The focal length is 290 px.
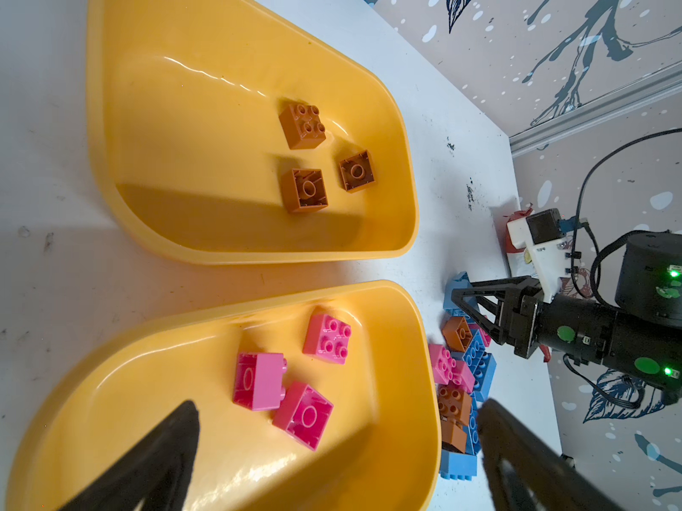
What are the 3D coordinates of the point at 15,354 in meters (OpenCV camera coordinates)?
(-0.159, 0.045, 0.138)

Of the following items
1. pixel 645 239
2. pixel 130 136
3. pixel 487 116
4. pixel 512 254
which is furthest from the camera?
pixel 487 116

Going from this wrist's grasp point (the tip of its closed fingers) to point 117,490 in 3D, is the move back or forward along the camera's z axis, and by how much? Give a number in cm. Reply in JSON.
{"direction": "back", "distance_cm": 3.4}

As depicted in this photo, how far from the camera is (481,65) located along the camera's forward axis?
550 mm

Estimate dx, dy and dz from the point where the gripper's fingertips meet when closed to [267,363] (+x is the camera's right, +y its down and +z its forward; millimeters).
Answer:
(-47, 16, 90)

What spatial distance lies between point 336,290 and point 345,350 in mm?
74

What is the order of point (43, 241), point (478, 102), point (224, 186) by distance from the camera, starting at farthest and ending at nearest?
point (478, 102) → point (224, 186) → point (43, 241)

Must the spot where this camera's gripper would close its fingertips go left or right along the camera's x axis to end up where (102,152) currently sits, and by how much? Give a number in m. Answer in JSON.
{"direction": "left", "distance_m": 0.100}

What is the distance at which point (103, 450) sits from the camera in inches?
5.94

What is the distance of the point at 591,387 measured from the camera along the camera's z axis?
64.5cm

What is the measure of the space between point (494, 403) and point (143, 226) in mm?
150

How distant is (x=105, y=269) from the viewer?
0.165 m

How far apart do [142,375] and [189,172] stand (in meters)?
0.127

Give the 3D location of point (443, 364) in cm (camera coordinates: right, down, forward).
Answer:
(12.0, 12.0, 34.4)

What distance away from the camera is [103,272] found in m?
0.165

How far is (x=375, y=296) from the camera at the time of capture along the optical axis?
0.246 m

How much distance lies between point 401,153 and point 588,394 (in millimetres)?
716

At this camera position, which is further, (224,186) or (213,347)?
(224,186)

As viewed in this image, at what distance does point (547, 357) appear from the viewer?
0.564 meters

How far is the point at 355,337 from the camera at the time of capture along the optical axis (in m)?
0.281

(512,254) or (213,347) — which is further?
(512,254)

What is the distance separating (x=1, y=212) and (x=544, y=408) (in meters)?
0.813

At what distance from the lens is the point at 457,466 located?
312 mm

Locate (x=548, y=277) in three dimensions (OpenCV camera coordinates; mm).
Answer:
(228, 22, 320)

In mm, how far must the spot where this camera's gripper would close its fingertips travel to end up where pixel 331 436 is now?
180

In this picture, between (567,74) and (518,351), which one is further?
(567,74)

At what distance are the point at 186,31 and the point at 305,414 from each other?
0.264m
